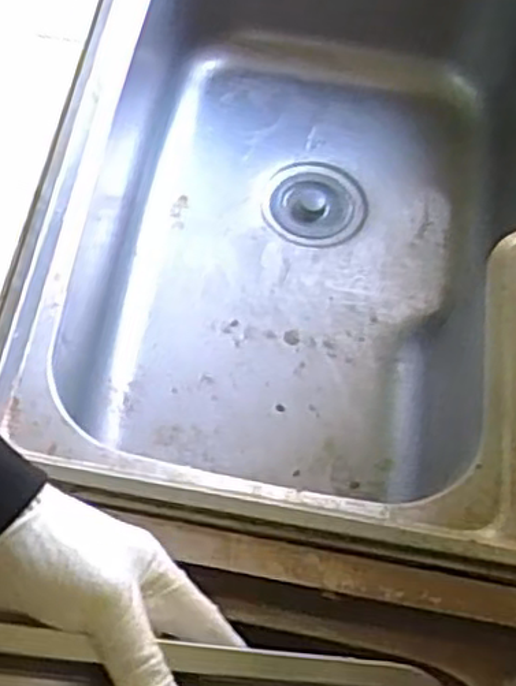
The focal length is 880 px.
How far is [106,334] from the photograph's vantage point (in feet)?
2.650

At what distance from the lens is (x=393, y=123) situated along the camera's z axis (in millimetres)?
994

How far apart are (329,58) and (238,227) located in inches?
9.75

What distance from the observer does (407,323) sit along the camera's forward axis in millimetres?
861

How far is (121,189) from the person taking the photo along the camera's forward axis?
0.912 meters

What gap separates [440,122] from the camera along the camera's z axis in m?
0.987

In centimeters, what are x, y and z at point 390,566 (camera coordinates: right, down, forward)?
(8.3, 14.2, 55.5)

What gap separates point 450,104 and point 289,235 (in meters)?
0.239

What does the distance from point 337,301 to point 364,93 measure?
0.273m

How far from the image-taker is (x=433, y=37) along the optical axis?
1.033 metres

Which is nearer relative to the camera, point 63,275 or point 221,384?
point 63,275

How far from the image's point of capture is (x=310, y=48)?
1015 millimetres

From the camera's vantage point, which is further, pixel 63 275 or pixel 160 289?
pixel 160 289

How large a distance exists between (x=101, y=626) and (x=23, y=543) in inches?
1.98

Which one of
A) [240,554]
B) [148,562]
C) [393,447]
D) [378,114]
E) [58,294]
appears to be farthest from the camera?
[378,114]

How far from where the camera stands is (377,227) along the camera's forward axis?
0.930m

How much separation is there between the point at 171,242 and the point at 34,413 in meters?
0.340

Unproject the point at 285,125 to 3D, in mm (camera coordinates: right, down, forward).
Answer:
(28, -238, 990)

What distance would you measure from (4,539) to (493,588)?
1.067ft

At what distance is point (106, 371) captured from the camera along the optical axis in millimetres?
786

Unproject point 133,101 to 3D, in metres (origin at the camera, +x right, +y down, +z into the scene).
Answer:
(-0.140, -0.266, 0.983)

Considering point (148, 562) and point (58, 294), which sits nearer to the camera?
point (148, 562)

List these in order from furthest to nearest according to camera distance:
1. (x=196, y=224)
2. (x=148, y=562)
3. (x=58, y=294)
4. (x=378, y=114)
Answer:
(x=378, y=114) → (x=196, y=224) → (x=58, y=294) → (x=148, y=562)
